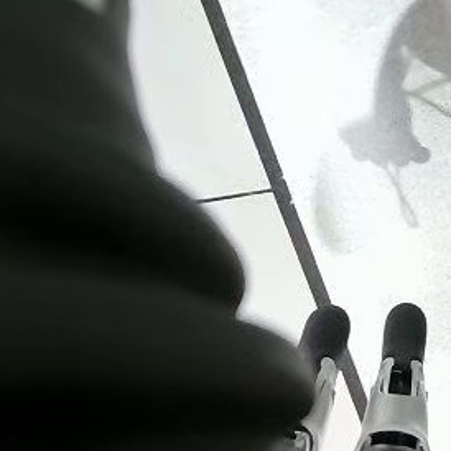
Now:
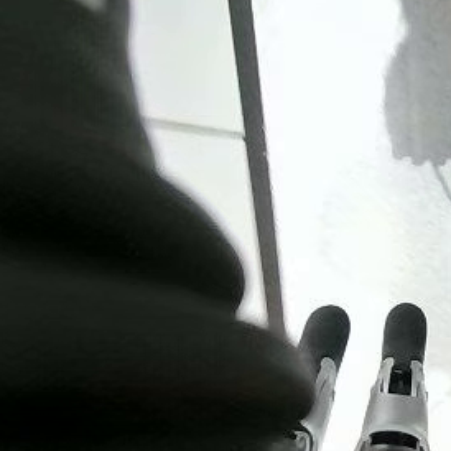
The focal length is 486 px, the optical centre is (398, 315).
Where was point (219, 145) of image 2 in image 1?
[254, 206]
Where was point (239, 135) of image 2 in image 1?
[269, 192]
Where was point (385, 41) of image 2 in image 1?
[374, 60]
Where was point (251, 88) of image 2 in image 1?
[262, 143]
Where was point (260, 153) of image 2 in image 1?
[288, 205]
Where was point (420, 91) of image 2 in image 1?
[424, 100]
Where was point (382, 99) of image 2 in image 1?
[390, 118]
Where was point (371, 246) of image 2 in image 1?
[413, 262]
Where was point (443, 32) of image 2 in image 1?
[433, 38]
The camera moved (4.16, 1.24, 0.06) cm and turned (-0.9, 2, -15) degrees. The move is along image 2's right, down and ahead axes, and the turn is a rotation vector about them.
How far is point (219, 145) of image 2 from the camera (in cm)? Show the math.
Match in image 1: (254, 206)
Lens distortion: small
Corrected for the turn = (254, 206) rotated by (0.9, -2, 15) degrees = (270, 161)
Parallax in x = 270 - 219 = 51 px
Pixels from centre = 270 - 398 = -128 px
Depth = (focal length * move right - pixels from centre * move ahead) / parallax = (486 * 4.16 - (-128) * 0.06) / 51 = (2021.76 - (-7.68)) / 51 = 2029.44 / 51 = 39.8 cm
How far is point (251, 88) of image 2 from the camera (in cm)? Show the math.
Match in image 1: (262, 143)
Lens distortion: small
Corrected for the turn = (262, 143) rotated by (0.9, -2, 15) degrees = (294, 101)
Parallax in x = 294 - 251 = 43 px
Pixels from centre = 294 - 398 = -104 px
Depth = (focal length * move right - pixels from centre * move ahead) / parallax = (486 * 4.16 - (-104) * 0.06) / 43 = (2021.76 - (-6.24)) / 43 = 2028 / 43 = 47.2 cm
